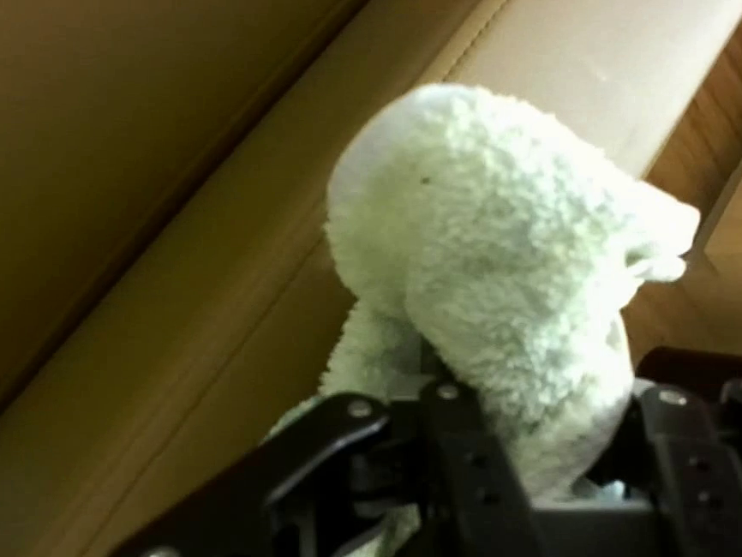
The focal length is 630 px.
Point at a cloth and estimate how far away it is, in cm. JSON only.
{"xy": [502, 238], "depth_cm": 12.5}
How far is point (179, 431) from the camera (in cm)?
16.6
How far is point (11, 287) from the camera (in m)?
0.35
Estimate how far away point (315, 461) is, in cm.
10.7
